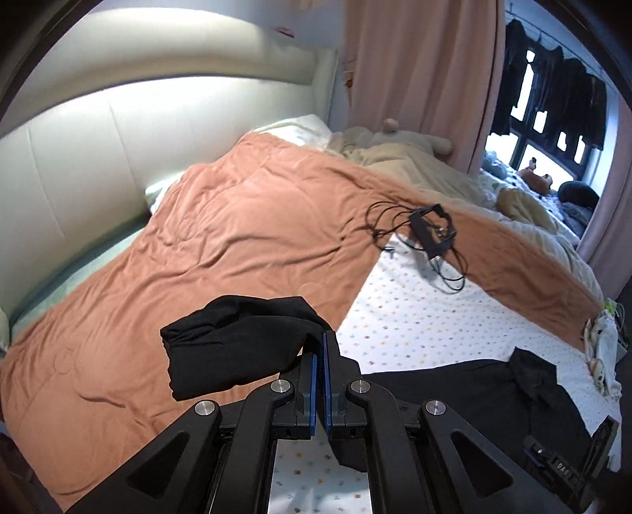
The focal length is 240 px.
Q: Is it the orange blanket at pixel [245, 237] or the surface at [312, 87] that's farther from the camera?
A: the surface at [312, 87]
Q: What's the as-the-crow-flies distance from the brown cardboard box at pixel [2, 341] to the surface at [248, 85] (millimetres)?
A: I don't see a brown cardboard box.
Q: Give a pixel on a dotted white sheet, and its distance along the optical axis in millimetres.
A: [415, 316], 466 millimetres
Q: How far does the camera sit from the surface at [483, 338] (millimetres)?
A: 448 millimetres
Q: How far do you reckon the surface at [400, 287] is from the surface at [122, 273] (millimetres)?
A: 619 millimetres
